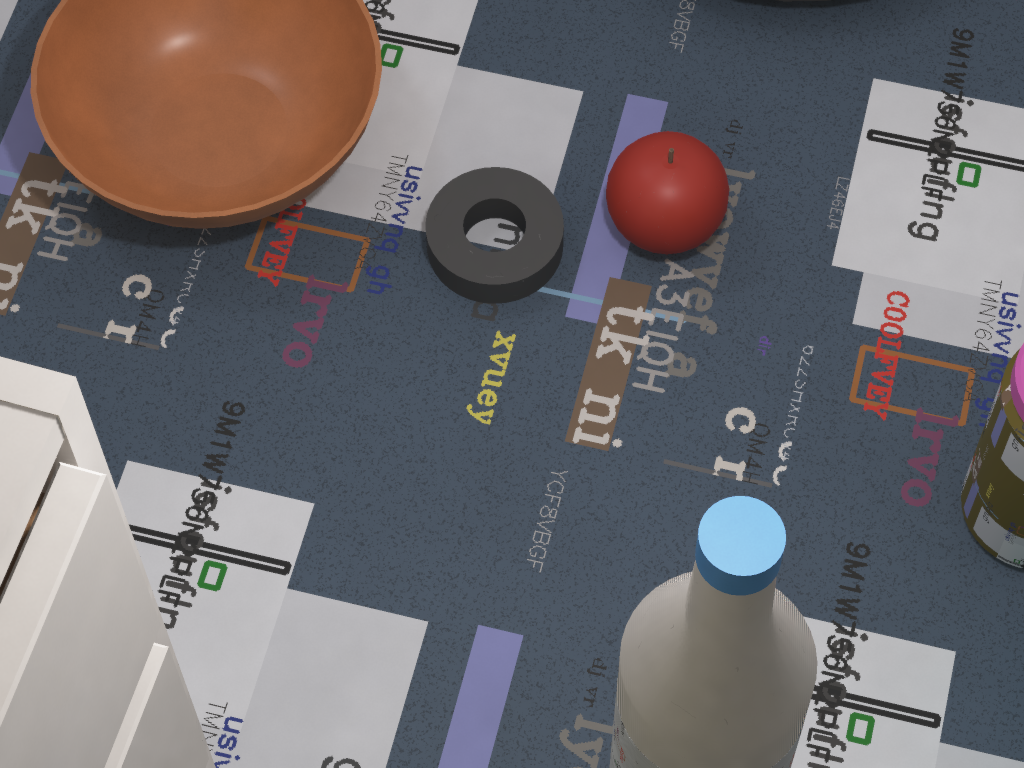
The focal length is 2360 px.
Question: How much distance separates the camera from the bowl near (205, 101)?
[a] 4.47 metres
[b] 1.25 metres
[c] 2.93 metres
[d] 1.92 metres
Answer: b

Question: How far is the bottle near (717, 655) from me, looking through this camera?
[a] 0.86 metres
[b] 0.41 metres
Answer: a

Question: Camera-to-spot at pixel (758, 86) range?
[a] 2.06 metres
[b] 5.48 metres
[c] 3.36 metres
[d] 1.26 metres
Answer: d

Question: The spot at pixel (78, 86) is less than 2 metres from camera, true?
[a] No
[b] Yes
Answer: b

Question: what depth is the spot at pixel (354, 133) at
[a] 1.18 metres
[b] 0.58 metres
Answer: a

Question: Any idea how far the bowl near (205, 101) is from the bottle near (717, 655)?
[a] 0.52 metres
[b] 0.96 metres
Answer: a

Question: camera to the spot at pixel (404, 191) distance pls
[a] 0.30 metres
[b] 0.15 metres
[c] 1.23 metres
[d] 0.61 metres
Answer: c

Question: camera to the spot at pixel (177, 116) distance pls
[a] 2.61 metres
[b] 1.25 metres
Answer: b

